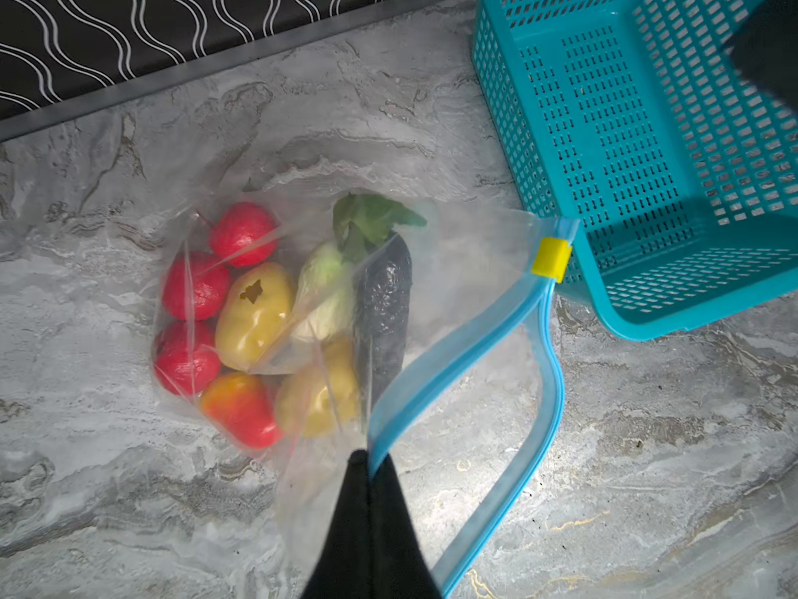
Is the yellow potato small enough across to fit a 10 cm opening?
Yep
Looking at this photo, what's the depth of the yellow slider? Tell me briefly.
The depth is 12.7 cm.
